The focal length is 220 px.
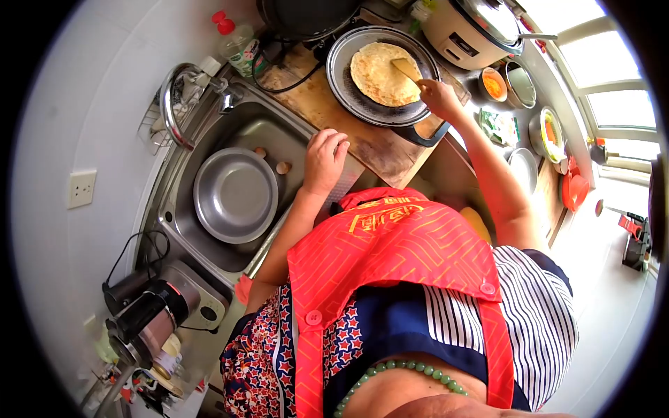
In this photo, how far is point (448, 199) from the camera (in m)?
1.562

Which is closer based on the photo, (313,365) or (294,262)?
(313,365)

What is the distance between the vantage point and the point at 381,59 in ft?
1.481

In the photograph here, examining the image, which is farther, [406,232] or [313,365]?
[406,232]

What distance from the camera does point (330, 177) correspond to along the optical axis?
0.391 m

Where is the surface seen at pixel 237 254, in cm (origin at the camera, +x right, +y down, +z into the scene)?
(-38.4, 17.3, 73.1)

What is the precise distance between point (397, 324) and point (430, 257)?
63 millimetres

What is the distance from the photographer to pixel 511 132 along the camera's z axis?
21.49 inches

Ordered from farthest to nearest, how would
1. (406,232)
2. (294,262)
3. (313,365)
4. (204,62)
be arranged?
1. (204,62)
2. (294,262)
3. (406,232)
4. (313,365)

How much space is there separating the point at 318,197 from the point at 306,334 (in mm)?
262

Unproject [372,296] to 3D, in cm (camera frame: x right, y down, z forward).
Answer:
(3.0, 8.2, 18.5)

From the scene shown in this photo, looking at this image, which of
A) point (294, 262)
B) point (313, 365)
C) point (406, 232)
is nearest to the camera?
point (313, 365)

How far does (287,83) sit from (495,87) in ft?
2.262

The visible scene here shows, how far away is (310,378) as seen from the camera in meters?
0.136

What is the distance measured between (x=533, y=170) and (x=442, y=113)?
0.643 meters

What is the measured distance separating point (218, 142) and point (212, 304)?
1.802 feet

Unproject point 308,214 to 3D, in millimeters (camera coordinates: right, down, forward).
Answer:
(-58, 12, 395)

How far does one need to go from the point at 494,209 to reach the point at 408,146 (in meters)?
0.308

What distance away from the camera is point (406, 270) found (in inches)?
6.12

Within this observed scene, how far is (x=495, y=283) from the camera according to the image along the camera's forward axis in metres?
0.160

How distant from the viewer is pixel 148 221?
0.539 metres

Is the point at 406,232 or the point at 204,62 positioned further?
the point at 204,62

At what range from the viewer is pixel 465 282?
0.508 feet
